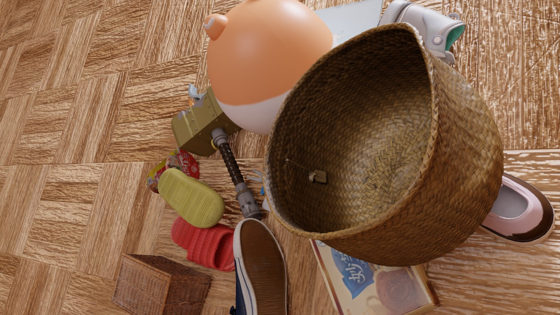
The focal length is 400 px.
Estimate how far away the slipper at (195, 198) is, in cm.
90.6
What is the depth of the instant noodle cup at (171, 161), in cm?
101.3
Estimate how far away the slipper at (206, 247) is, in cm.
90.3
